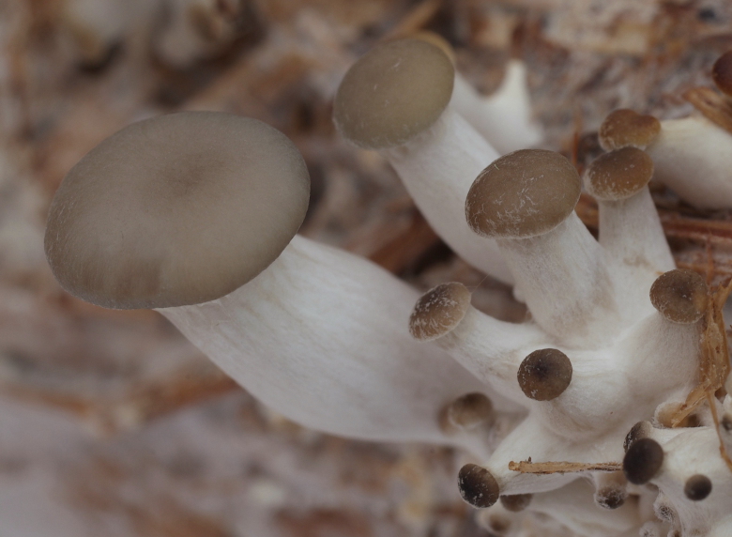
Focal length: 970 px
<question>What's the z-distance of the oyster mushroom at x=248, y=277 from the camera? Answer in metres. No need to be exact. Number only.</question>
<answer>0.09</answer>
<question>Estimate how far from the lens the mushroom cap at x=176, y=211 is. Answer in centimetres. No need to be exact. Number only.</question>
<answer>9</answer>
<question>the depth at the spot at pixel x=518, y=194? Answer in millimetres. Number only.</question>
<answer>86</answer>
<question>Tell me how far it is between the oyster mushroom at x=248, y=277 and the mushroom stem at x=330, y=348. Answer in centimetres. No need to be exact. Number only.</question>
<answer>2</answer>
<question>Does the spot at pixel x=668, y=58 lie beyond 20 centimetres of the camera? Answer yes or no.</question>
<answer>No.</answer>
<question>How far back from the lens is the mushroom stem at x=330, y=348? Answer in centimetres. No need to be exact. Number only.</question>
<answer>10</answer>
